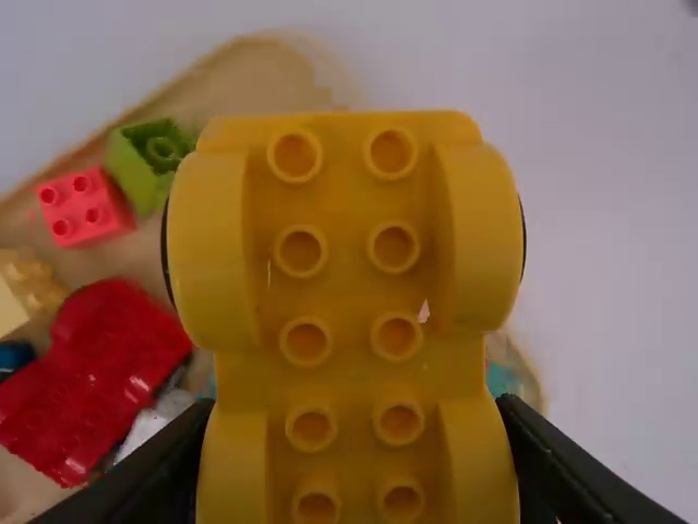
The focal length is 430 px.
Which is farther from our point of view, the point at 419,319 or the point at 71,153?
the point at 71,153

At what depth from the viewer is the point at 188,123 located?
0.227m

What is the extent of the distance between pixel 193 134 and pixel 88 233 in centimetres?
7.2

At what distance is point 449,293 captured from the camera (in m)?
0.068

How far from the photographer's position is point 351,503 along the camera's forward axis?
7.8 cm

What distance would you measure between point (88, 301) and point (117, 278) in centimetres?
2.9

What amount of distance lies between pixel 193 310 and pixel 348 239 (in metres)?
0.028

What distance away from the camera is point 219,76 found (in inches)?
8.86

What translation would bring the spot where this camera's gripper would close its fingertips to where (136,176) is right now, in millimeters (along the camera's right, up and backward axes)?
(-106, 77, -106)

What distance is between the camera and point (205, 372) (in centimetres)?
22.0

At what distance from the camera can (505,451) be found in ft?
0.231

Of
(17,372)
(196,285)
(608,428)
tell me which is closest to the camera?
(196,285)

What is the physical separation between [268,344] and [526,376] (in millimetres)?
194

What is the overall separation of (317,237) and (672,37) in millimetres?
292

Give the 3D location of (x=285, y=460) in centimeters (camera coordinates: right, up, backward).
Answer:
(-1.3, -3.5, -7.7)

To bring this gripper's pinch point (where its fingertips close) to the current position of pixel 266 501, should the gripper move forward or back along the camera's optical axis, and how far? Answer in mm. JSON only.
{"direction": "back", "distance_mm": 25}

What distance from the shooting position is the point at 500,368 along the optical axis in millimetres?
222

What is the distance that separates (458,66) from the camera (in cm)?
24.0

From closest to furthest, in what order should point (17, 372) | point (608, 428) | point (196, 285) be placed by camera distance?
point (196, 285) < point (17, 372) < point (608, 428)

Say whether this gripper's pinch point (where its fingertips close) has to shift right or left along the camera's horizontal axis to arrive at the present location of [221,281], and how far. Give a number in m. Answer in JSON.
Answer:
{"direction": "left", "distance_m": 0.020}

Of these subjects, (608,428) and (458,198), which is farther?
(608,428)

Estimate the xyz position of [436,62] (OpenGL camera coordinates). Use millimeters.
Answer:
(44, 115, -240)

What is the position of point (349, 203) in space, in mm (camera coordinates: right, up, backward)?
(-2, 11, -74)

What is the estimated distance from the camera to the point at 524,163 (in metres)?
0.242

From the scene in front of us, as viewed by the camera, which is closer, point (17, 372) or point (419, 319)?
point (419, 319)

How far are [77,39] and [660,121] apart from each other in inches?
13.00

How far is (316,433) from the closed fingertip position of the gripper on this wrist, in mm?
21
